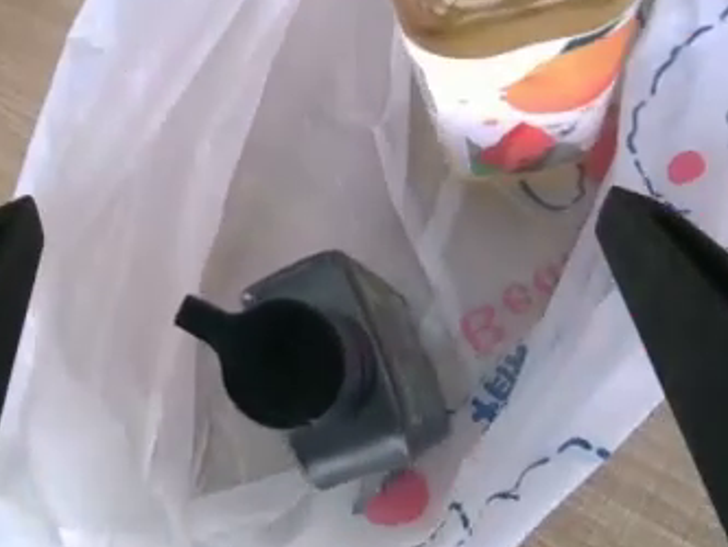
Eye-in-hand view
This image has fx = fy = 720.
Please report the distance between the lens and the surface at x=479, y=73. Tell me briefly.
Along the camera's viewing axis, the surface at x=479, y=73 is 18.8 centimetres out.
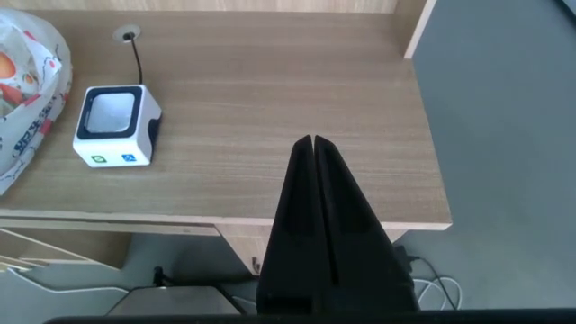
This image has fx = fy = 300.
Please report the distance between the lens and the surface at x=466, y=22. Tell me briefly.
Along the camera's viewing axis, the surface at x=466, y=22 is 176.9 centimetres out.
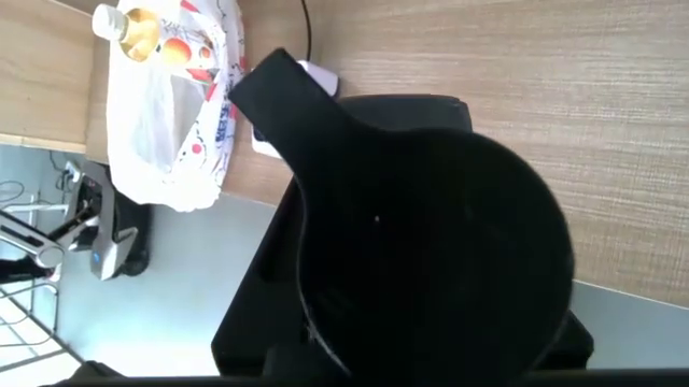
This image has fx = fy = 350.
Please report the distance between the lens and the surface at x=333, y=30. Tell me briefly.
Along the camera's viewing axis, the surface at x=333, y=30 is 46.5 centimetres out.
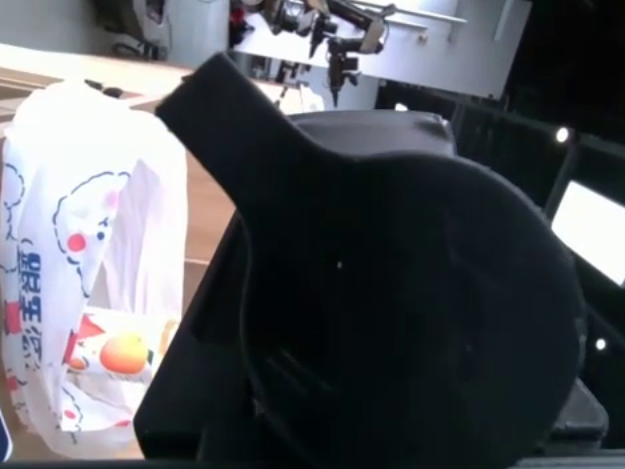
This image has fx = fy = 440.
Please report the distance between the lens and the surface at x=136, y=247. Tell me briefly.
Along the camera's viewing axis, the surface at x=136, y=247 is 48.9 centimetres out.
